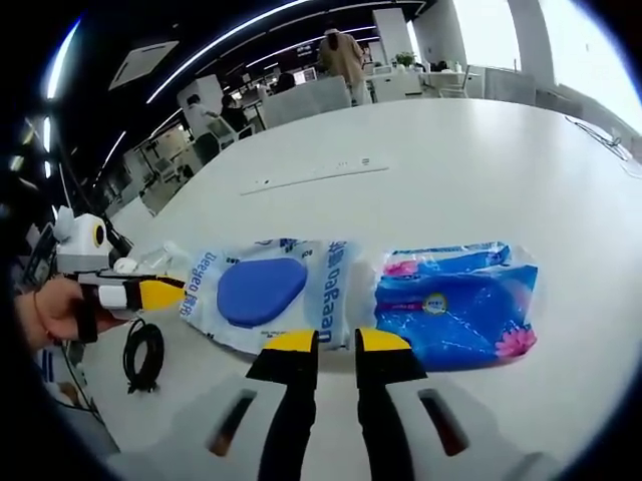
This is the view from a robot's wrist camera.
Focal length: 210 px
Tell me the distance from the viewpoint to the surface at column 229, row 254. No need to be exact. roughly 24 cm
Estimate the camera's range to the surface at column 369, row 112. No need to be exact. roughly 63 cm
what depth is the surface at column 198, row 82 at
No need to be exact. roughly 360 cm
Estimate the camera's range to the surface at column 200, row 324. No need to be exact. roughly 18 cm
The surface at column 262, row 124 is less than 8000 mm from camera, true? yes
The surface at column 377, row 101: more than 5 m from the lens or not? no
